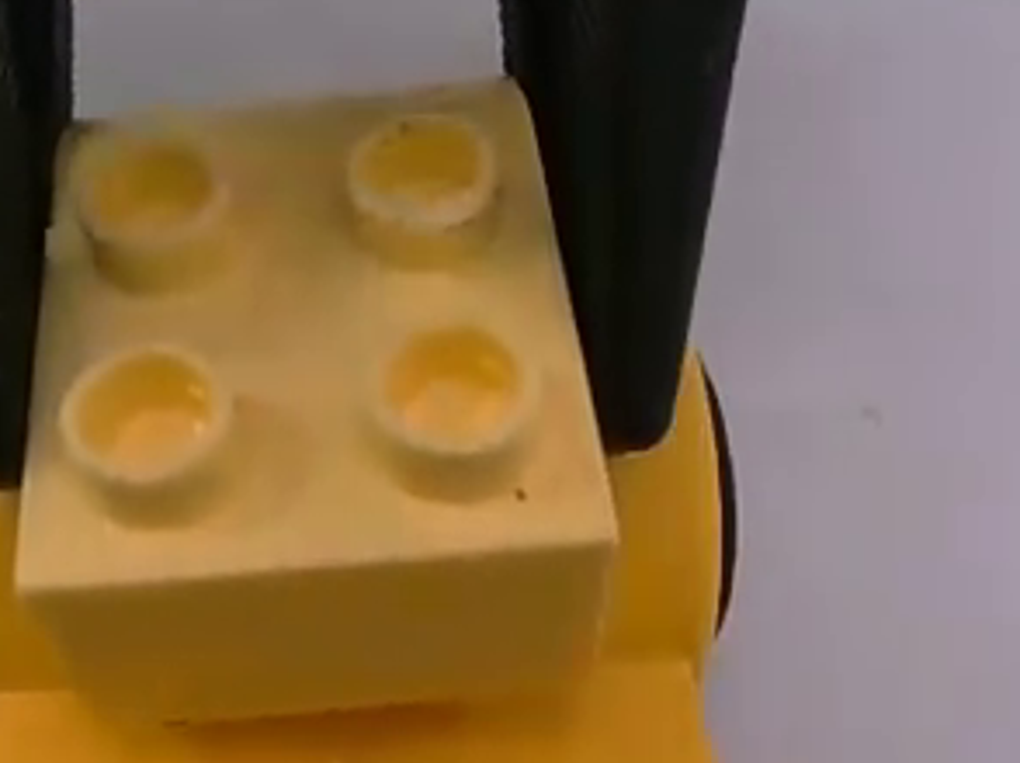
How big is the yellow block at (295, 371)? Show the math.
Real span ≈ 4.0 cm
Opposite edges: (267, 111), (332, 708)
Span in the image = sqrt((332 - 267)^2 + (708 - 111)^2) = 601 px
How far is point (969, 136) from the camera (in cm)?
16.5
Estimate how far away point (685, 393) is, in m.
0.100
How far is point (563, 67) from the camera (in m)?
0.092
